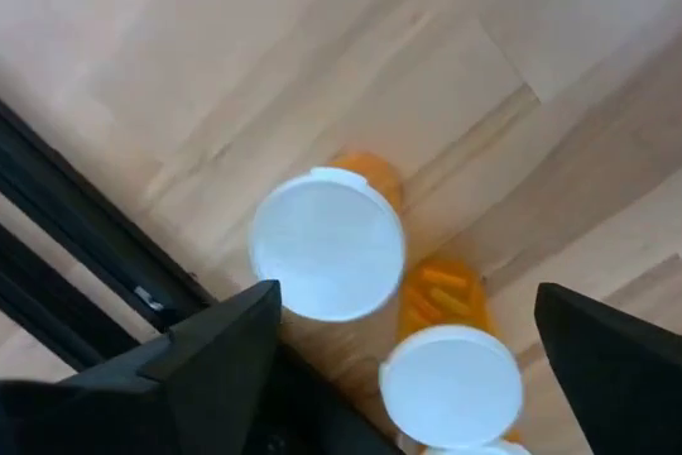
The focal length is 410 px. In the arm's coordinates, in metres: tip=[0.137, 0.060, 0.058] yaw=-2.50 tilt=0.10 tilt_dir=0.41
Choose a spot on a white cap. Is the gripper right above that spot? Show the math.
White cap: pixel (325, 234)
Where the gripper would land: (421, 213)
Offset right in the image ~ -0.031 m
Offset up in the image ~ 0.009 m, ignoring height (the point only appears below the landing spot because of the viewpoint)
Image right, in the arm's axes = (cos(yaw), sin(yaw)) = (cos(-2.50), sin(-2.50)) = (-0.801, -0.598)
Image up, in the arm's axes = (-sin(yaw), cos(yaw)) = (0.598, -0.801)
Move = offset right * image right + offset up * image up = -0.031 * (-0.801, -0.598) + 0.009 * (0.598, -0.801) = (0.030, 0.011) m
Target = tip + move = (0.137, 0.060) + (0.030, 0.011) = (0.167, 0.071) m
Length of the move = sqrt(0.030**2 + 0.011**2) = 0.032 m
Lined up (within 0.02 m)? 0.032 >= 0.02, so no
